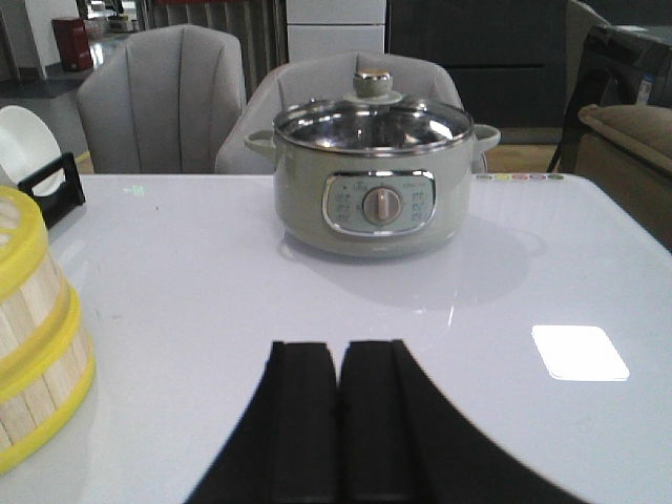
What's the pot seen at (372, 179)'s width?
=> Somewhere near 0.254 metres.
